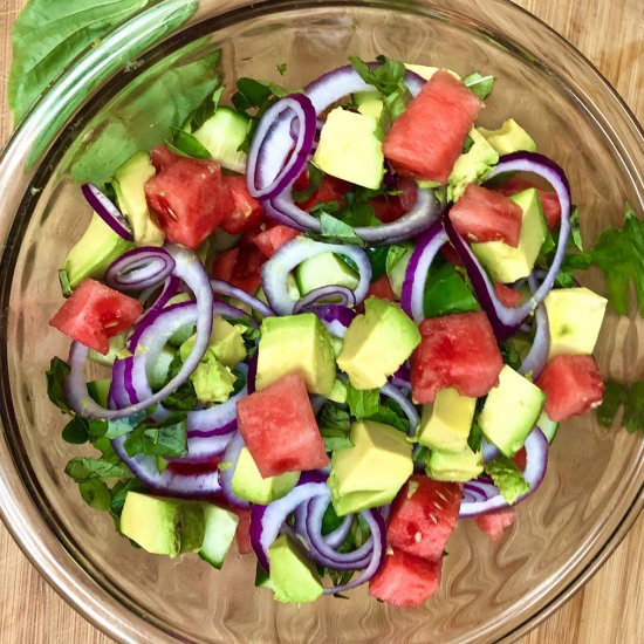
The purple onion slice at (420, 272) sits 42.4 centimetres from the camera.
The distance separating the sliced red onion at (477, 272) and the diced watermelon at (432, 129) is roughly 5.0 centimetres.
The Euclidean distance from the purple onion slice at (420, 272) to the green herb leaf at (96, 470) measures 13.3 centimetres.
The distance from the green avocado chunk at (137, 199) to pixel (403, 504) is 13.7 centimetres.
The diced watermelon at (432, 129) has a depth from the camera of 41.3 centimetres.
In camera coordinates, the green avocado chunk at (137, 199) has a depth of 41.8 centimetres.
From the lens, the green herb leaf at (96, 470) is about 44.4 centimetres away.
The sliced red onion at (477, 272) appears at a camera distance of 42.2 centimetres.
